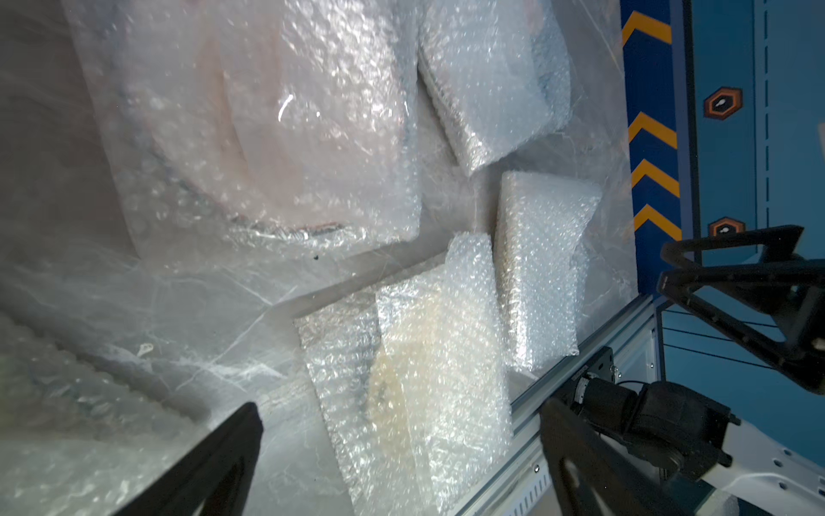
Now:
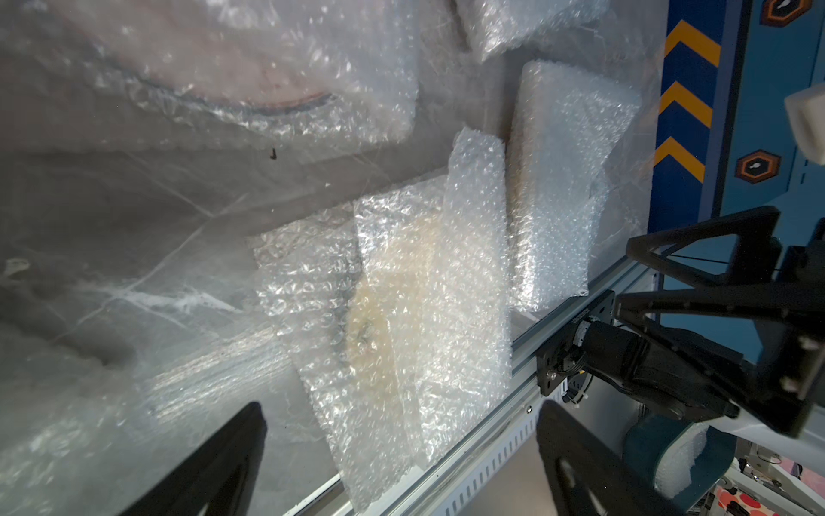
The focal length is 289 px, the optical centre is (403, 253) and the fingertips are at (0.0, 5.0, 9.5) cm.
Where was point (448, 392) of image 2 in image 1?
[454, 447]
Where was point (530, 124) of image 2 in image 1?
[510, 217]
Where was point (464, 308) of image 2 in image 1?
[464, 371]
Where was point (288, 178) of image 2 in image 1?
[326, 272]
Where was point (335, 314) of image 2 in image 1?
[361, 379]
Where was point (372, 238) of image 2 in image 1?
[389, 317]
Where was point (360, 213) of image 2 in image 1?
[380, 299]
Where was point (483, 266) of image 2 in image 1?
[479, 334]
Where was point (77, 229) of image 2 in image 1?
[184, 321]
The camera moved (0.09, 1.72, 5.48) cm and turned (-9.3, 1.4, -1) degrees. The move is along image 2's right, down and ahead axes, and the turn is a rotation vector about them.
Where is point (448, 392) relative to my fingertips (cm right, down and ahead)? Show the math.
Match in image 1: (454, 447)
Lens distortion: small
With the camera's turn undone = (454, 447) rotated by (9.3, -1.4, 1) degrees = (440, 385)
Shift in x = 440 − 448 = -8 px, too small to triangulate
Depth ≈ 21.1 cm
Right of the camera ≈ 3.3 cm
Down from the camera ≈ 9.5 cm
From the fingertips = (right, down, depth) − fingertips = (3.3, 9.5, 21.1) − (0.0, 5.0, 9.5) = (3.3, 4.5, 11.6) cm
If I closed now, would that point be between the fingertips? no
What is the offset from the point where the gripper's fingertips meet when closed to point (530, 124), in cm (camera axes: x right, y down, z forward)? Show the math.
Match in image 1: (510, 217)
Lens distortion: small, but non-square pixels can throw off triangulation
Depth ≈ 23.7 cm
Right of the camera ≈ 10.4 cm
Down from the camera ≈ -10.0 cm
From the fingertips = (right, down, depth) − fingertips = (10.4, -10.0, 23.7) − (0.0, 5.0, 9.5) = (10.4, -15.0, 14.2) cm
If I closed now, would that point be between the fingertips? no
